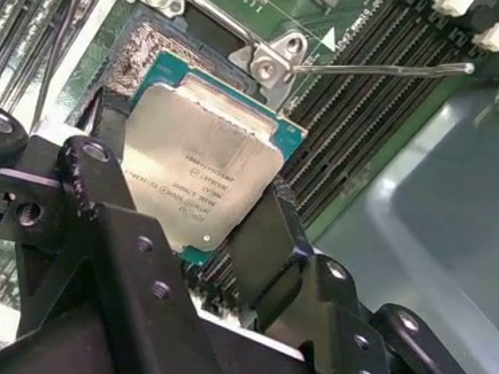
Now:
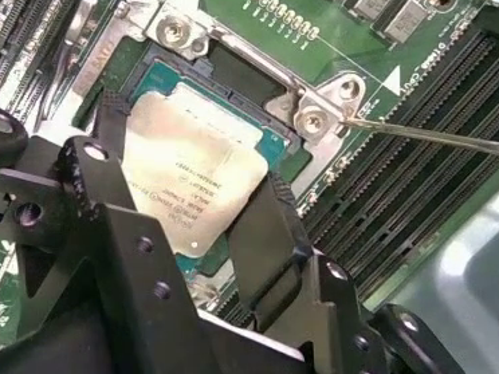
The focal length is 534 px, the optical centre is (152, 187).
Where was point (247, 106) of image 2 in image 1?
[215, 56]
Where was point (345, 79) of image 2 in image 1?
[291, 37]
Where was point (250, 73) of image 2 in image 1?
[216, 30]
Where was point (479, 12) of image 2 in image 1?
out of view
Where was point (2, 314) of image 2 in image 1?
hidden
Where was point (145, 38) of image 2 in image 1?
out of view
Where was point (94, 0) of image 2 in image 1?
out of view
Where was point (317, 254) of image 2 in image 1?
on the gripper
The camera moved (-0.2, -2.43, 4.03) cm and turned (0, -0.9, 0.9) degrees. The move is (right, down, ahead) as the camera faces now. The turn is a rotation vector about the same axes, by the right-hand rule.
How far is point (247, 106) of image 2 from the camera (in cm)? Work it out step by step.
In image 1: (215, 56)
Lens distortion: small
With the camera's turn undone = (215, 56) rotated by (0, 0.9, -0.9) degrees = (221, 55)
Disparity in y = 55 - 106 = -51 px
Pixels from centre = 55 - 187 = -132 px
Depth = (focal length * move down - pixels from centre * move ahead) / disparity = (534 * (-2.43) - (-132) * 4.03) / (-51) = (-1297.62 - (-531.96)) / (-51) = -765.66 / (-51) = 15.0 cm
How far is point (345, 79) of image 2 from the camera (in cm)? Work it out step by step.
In image 1: (291, 37)
Lens distortion: small
With the camera's turn undone = (291, 37) rotated by (0, 0.9, -0.9) degrees = (298, 34)
Disparity in x = 298 - 345 = -47 px
Pixels from centre = 298 - 152 = 146 px
Depth = (focal length * move right - pixels from centre * move ahead) / disparity = (534 * (-0.2) - 146 * 4.03) / (-47) = (-106.8 - 588.38) / (-47) = -695.18 / (-47) = 14.8 cm
